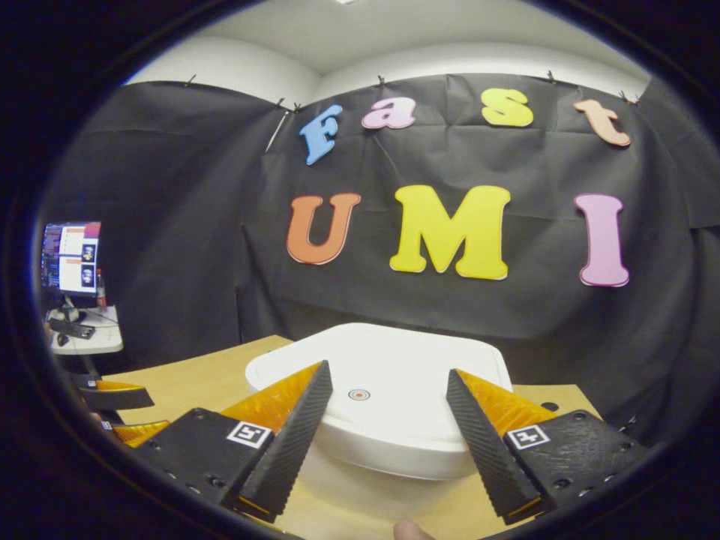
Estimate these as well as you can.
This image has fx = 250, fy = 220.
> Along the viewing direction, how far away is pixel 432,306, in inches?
25.1 in.
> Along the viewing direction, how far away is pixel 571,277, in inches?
16.7 in.
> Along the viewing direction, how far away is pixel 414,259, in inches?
26.7 in.
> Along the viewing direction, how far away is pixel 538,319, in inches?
18.5 in.
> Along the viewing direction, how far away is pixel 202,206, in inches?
35.1 in.
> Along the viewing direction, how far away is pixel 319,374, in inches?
5.1 in.
